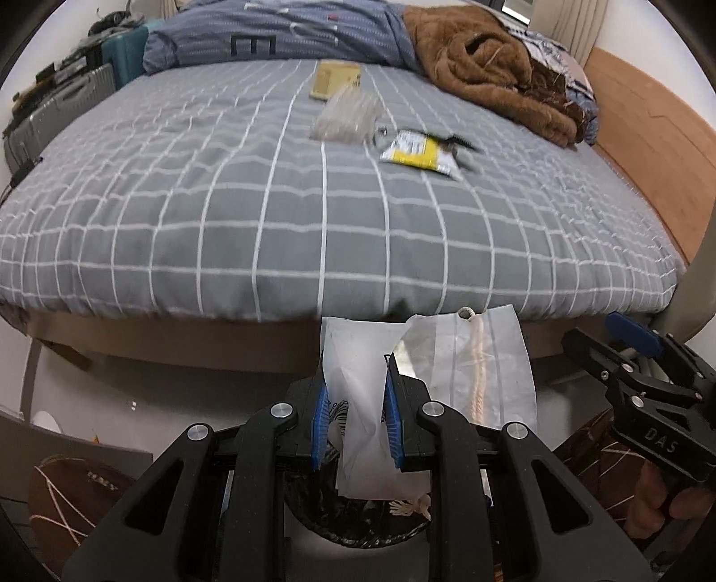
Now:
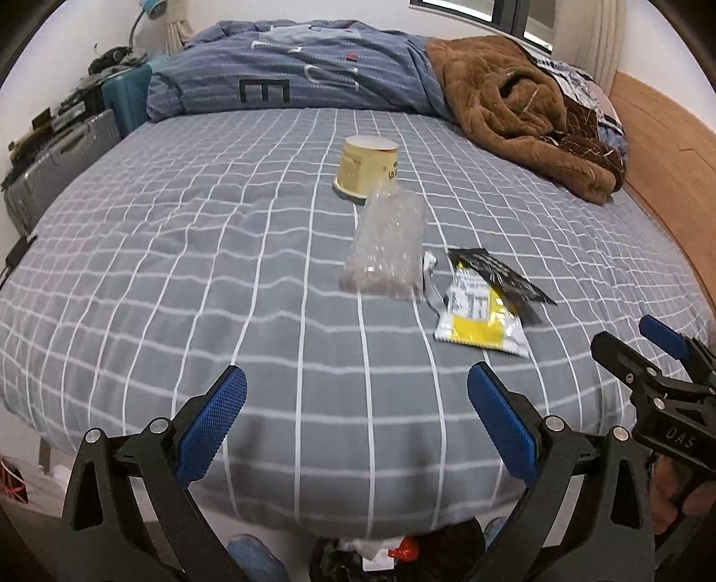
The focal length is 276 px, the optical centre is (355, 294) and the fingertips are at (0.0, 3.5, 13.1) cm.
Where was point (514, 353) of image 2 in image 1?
[448, 174]
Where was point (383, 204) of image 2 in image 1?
[346, 94]
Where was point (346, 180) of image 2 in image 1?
[319, 87]
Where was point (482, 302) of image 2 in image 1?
[419, 145]
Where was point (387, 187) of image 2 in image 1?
[350, 88]
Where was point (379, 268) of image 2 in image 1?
[338, 121]
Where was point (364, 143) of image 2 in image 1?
[335, 63]
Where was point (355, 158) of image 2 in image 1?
[327, 70]
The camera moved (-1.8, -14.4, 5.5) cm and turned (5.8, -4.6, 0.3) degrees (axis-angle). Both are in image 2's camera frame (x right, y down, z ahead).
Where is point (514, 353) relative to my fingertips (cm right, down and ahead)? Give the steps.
Same point in image 1: (448, 174)
Lens distortion: too large to triangulate
Depth ~ 19.8 cm
Right of the camera ~ 13.2 cm
Down from the camera ~ 4.9 cm
Offset = (right, down, depth) - fingertips = (13.2, 4.9, 19.8) - (0.0, 3.5, 13.1) = (13.2, 1.4, 6.7) cm
Is that point where the fingertips would close? no
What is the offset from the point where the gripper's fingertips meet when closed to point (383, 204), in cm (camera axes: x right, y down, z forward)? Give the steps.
Same point in image 1: (346, 94)
Lens distortion: too large to triangulate
Depth ~ 27.4 cm
Right of the camera ~ 2.9 cm
Down from the camera ~ -9.3 cm
Offset = (right, down, depth) - fingertips = (2.9, -9.3, 27.4) - (0.0, 3.5, 13.1) = (2.9, -12.8, 14.3) cm
Is that point where the fingertips would close? no
